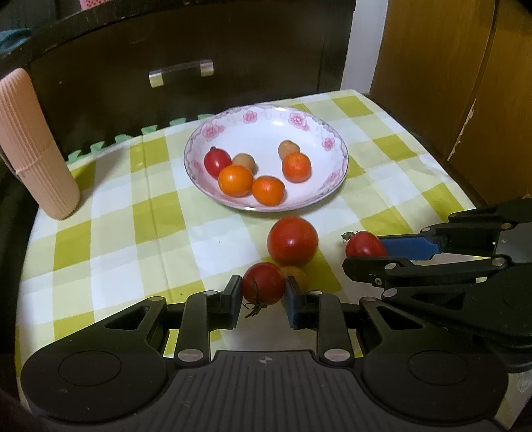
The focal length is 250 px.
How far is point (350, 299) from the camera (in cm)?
20.6
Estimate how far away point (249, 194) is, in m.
0.254
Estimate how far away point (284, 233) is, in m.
0.203
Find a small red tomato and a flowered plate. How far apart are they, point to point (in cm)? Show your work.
Small red tomato: at (216, 159), depth ~ 25.4 cm
Flowered plate: at (255, 129), depth ~ 32.0 cm
Difference across the image ~ 7.1 cm
Depth difference = 32.0 - 25.4 = 6.6 cm
Straight-line distance = sqrt(difference across the image**2 + depth difference**2) = sqrt(7.1**2 + 6.6**2) = 9.7 cm
